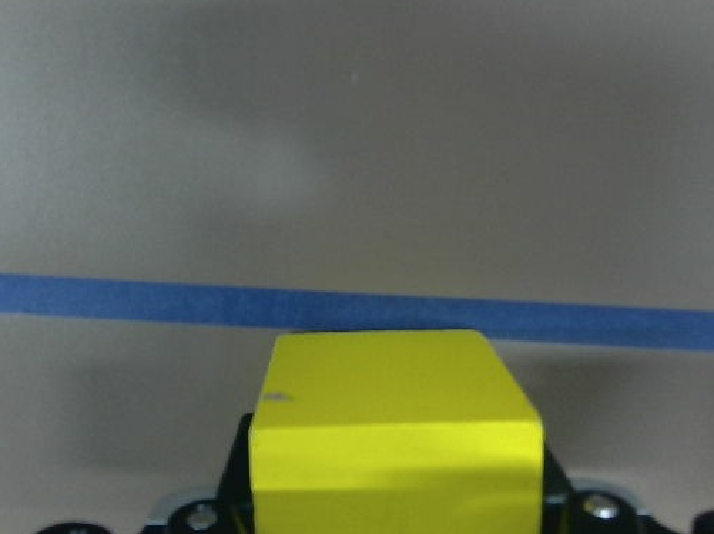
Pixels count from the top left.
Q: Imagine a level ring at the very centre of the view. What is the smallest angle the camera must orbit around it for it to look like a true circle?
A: 12°
